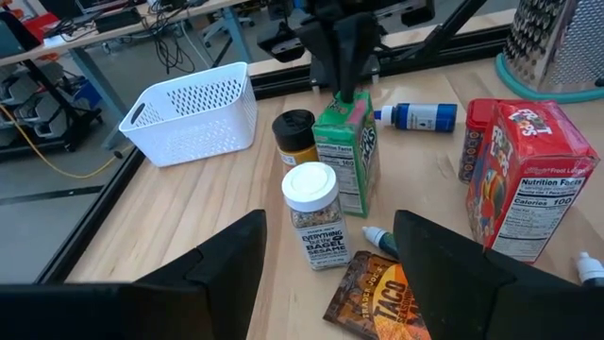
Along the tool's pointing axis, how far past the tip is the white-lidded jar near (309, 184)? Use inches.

~5.0 inches.

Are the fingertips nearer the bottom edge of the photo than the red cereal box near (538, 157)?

Yes.

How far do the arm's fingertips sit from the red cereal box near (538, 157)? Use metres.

~0.163 metres.

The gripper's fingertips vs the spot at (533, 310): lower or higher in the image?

Higher.

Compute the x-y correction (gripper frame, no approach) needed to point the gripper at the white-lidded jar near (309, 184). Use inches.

Left 0.3 inches, down 1.4 inches.

